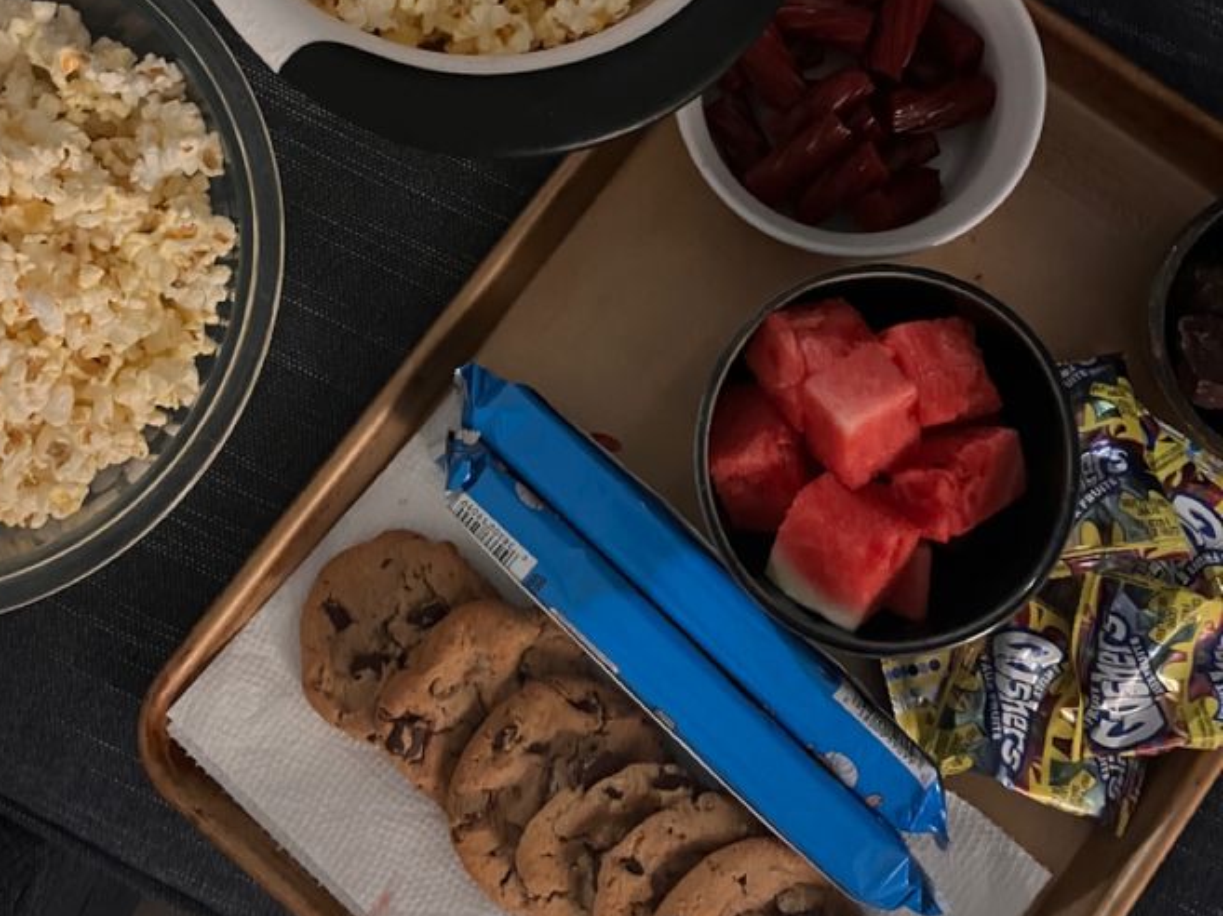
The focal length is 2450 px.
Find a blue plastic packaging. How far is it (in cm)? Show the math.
Position in the image: (708, 600)
Opposite edges: (462, 369), (946, 827)
Size in pixels = √((946 − 462)² + (827 − 369)²) = 666 px
Real size ≈ 22.2 cm
Depth = focal length × real size / size in pixels = 2450 × 22.2 / 666 = 81.7 cm
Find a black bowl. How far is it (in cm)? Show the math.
Position in the image: (963, 561)
Opposite edges: (922, 650), (940, 274)
Size in pixels = √((940 − 922)² + (650 − 274)²) = 376 px
Real size ≈ 12.3 cm
Depth = focal length × real size / size in pixels = 2450 × 12.3 / 376 = 80.1 cm
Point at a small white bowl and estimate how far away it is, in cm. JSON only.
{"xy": [968, 146], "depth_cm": 84.2}
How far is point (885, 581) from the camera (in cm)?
79.9
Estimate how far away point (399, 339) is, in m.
0.864
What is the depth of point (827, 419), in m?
0.799
